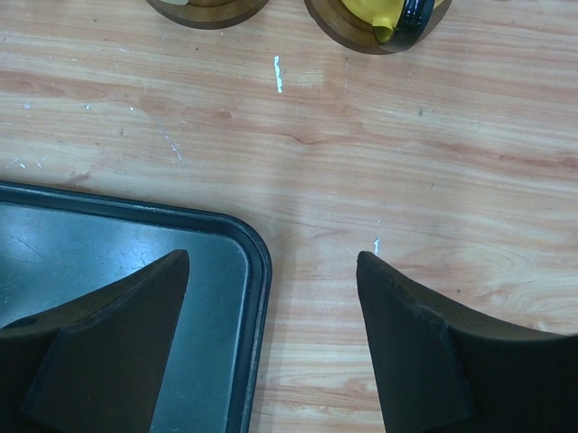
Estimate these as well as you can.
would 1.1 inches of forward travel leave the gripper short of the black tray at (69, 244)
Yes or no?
yes
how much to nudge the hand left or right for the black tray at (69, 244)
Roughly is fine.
14 centimetres to the left
